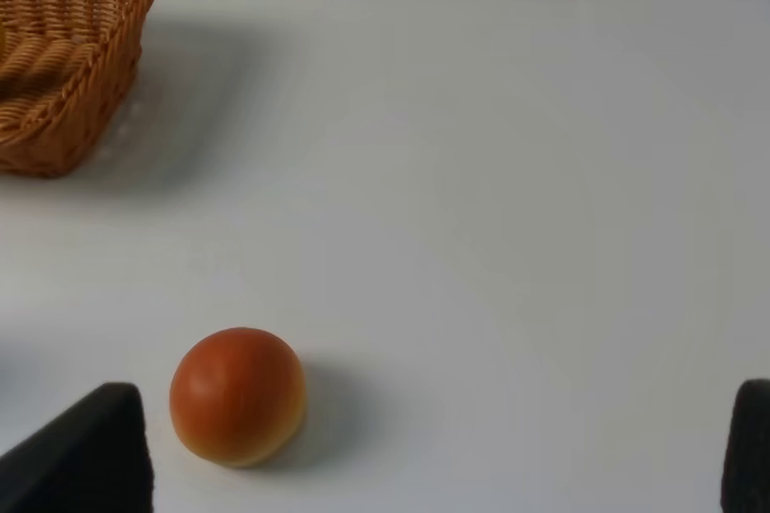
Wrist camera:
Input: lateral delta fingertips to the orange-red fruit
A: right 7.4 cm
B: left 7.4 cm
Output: B
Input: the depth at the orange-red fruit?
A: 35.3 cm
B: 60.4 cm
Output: A
